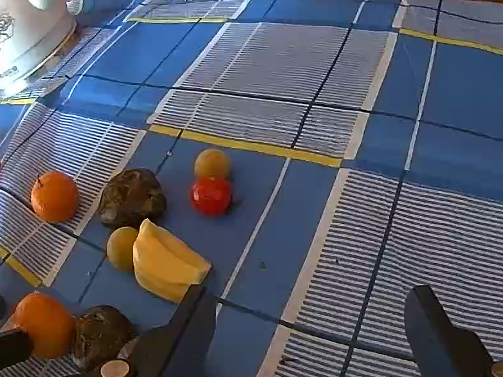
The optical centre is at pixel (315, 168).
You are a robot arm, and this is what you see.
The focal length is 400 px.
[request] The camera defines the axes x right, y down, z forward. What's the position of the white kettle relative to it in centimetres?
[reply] -36.0, -20.1, 34.7
